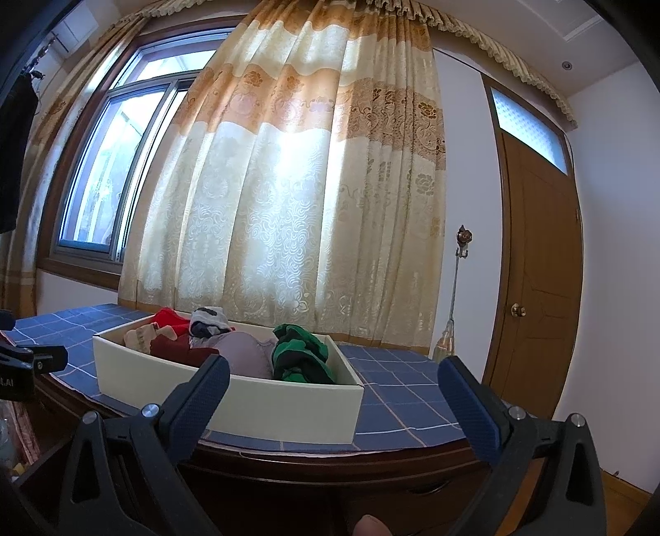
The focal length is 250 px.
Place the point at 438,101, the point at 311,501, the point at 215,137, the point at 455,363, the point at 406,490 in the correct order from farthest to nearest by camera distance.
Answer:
the point at 438,101, the point at 215,137, the point at 406,490, the point at 311,501, the point at 455,363

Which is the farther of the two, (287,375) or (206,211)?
(206,211)

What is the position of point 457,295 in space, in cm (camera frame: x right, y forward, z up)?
(49.0, 91.0, -4.5)

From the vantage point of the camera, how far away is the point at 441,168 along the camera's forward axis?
0.819 meters

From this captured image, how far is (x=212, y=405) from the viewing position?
8.7 centimetres

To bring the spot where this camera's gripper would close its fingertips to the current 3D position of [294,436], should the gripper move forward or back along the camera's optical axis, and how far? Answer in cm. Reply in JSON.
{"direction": "forward", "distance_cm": 13.3}

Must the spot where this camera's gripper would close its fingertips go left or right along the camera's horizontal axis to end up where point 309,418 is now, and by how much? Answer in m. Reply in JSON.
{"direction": "left", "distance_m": 0.027}

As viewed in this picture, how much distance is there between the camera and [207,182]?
0.713 m

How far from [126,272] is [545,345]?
1.993 meters

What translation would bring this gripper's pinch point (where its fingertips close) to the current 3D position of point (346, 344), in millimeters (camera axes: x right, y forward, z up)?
(45, 702, -165)

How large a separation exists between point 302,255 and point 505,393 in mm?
1174

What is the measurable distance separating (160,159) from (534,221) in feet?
5.611

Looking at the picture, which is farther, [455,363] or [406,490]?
[406,490]

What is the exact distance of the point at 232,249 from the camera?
2.448ft

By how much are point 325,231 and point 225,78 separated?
79.5 centimetres

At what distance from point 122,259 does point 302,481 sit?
3.536ft

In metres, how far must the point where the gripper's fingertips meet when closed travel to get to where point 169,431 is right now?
0.090

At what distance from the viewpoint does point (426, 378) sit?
574 mm

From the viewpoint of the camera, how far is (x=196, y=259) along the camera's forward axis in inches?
28.76

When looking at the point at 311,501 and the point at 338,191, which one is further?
the point at 338,191

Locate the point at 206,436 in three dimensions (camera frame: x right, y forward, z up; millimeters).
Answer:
(-148, 231, -180)

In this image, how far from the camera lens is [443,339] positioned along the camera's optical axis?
887 millimetres

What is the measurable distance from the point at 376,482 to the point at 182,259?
80.1cm

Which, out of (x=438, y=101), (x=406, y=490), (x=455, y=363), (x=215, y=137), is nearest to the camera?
(x=455, y=363)

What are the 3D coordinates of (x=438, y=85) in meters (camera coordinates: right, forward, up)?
(0.471, 0.798, 0.885)

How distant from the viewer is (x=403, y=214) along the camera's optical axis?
79.3cm

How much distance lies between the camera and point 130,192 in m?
0.785
